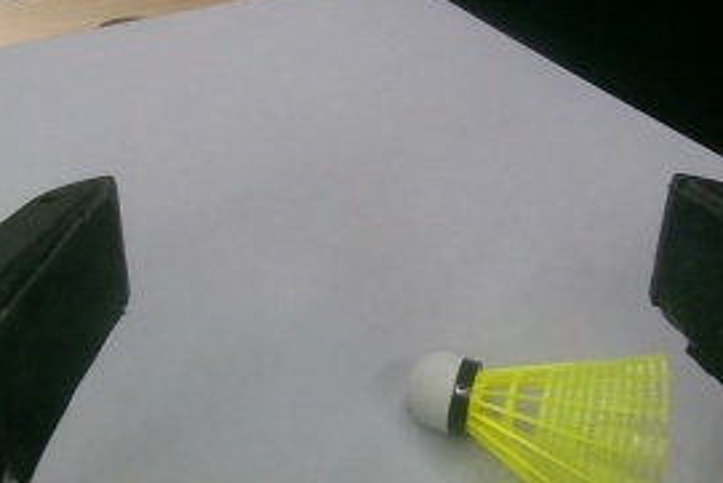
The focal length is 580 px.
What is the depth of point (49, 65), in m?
0.344
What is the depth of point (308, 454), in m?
0.196
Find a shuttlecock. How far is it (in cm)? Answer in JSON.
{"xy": [548, 409], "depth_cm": 18.0}
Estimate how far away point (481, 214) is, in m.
0.302
